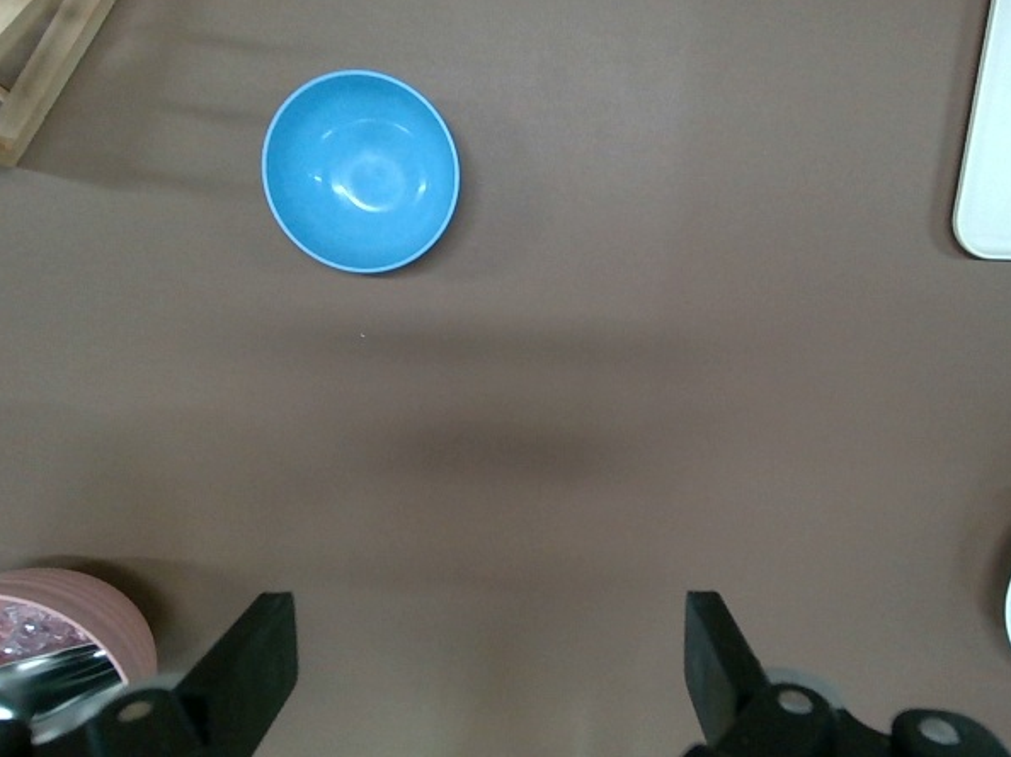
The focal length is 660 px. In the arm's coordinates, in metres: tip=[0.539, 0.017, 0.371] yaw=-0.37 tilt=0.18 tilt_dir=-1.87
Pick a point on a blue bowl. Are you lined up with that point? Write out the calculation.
Blue bowl: pixel (361, 174)
Where the gripper would land: (515, 312)
Gap right in the picture ≈ -0.111 m
Gap up in the picture ≈ 0.109 m
Picture right, in the arm's axes = (cos(yaw), sin(yaw)) = (cos(-0.37), sin(-0.37)) = (0.932, -0.362)
Picture up, in the arm's axes = (-sin(yaw), cos(yaw)) = (0.362, 0.932)
Move = gap right × picture right + gap up × picture up = -0.111 × (0.932, -0.362) + 0.109 × (0.362, 0.932) = (-0.064, 0.142) m
Target = tip + move = (0.539, 0.017) + (-0.064, 0.142) = (0.475, 0.159) m
Length of the move = √((-0.064)² + 0.142²) = 0.156 m
Lined up (within 0.02 m)? 0.156 ≥ 0.02, so no
